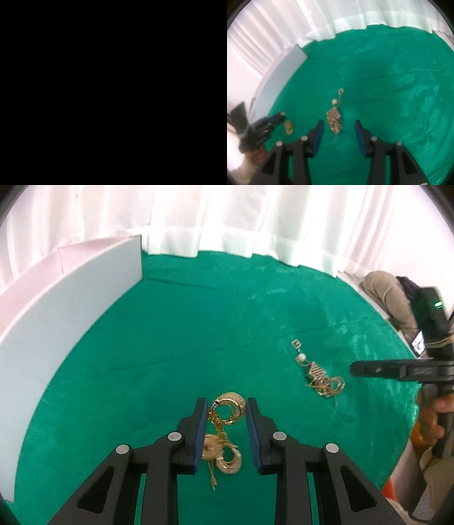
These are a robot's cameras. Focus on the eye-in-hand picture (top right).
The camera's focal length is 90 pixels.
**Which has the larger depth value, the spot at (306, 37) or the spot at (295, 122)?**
the spot at (306, 37)

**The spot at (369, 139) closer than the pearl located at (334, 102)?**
yes

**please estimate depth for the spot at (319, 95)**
9.1 inches

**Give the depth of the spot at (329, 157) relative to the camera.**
5.7 inches

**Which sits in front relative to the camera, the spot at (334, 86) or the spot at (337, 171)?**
the spot at (337, 171)

